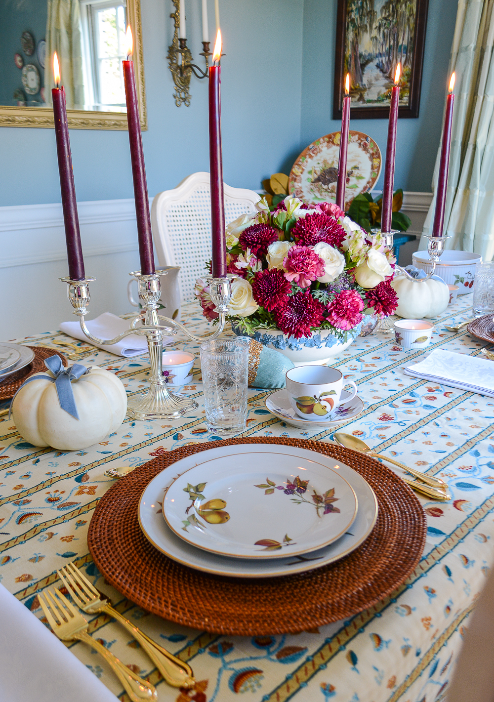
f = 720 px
1. How far is the gold fork located at (149,646) from where the picture was taken? I need it in m.
About 0.642 m
2. How far is the wicker charger plate located at (265,594) from where the picture was taken? I need it in m.
About 0.679 m
3. How far is the silver candle holder located at (153,337) from where the picture was taken? I need it in m.
About 1.126 m
4. How far is the burgundy taper candle located at (139,168) from where the picture was taken? I need it in m.
About 1.033 m
